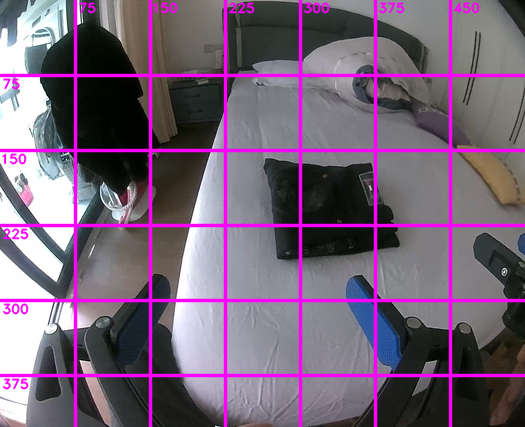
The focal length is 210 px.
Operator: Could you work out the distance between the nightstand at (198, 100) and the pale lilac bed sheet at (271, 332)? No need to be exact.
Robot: Estimated: 1899 mm.
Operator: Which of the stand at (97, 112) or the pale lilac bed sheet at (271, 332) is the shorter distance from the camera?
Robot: That would be the pale lilac bed sheet.
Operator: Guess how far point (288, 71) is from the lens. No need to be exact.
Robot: I'd say 1269 mm.
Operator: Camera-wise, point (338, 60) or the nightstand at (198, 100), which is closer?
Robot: Should be point (338, 60).
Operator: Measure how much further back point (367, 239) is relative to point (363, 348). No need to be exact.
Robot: Just about 119 mm.
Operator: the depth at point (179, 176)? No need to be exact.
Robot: It's 1387 mm away.
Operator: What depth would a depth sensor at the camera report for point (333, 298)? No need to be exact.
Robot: Looks like 274 mm.
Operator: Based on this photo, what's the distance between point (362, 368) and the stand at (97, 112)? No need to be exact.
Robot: Close to 1090 mm.
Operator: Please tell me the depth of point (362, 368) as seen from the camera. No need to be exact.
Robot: Around 200 mm.
